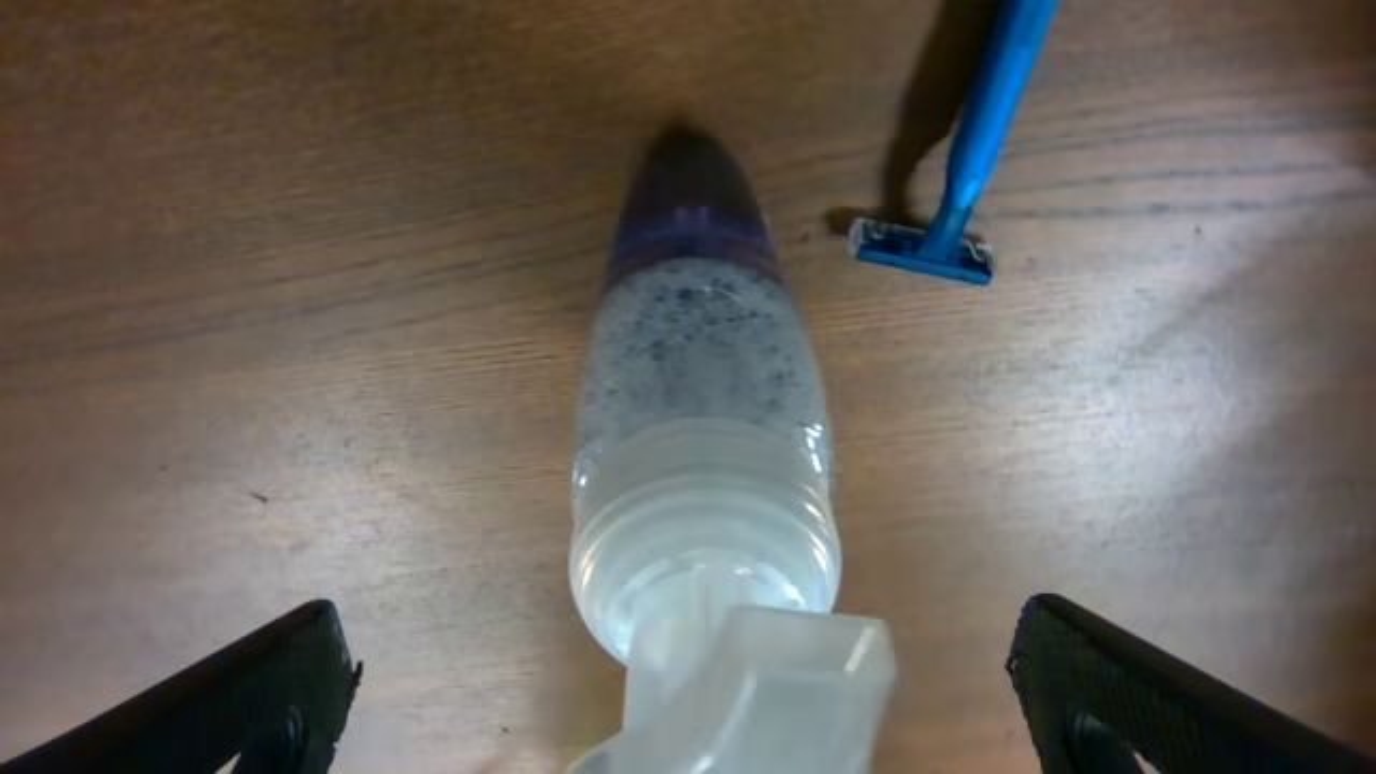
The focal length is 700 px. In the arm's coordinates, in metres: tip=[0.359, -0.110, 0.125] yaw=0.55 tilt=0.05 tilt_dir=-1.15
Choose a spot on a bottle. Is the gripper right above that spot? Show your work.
Bottle: pixel (699, 409)
Going straight down, the gripper lands at: (682, 635)
Error right in the picture ≈ 0.002 m
Error up in the picture ≈ 0.022 m
Picture right, in the arm's axes = (cos(yaw), sin(yaw)) = (cos(0.55), sin(0.55)) = (0.853, 0.523)
Picture up, in the arm's axes = (-sin(yaw), cos(yaw)) = (-0.523, 0.853)
Move = error right × picture right + error up × picture up = 0.002 × (0.853, 0.523) + 0.022 × (-0.523, 0.853) = (-0.010, 0.020) m
Goal = tip + move = (0.359, -0.110) + (-0.010, 0.020) = (0.349, -0.090) m
Length of the move = √((-0.010)² + 0.020²) = 0.022 m
Lined up (within 0.02 m)? 0.022 ≥ 0.02, so no
